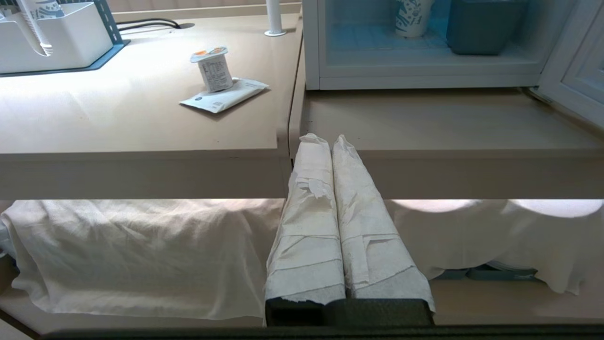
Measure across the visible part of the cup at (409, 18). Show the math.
True size ≈ 5.6 cm
Edges: (395, 18), (429, 18)
Size in pixels = 429 - 395 = 34 px
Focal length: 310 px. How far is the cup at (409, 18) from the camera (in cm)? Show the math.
Distance = focal length · true size / size in pixels = 310 · 5.6 / 34 = 51.1 cm
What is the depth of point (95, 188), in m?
0.47
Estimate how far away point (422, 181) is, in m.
0.42
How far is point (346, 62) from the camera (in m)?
0.47
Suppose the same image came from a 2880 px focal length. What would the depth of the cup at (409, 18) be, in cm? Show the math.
Distance = focal length · true size / size in pixels = 2880 · 5.6 / 34 = 474.4 cm
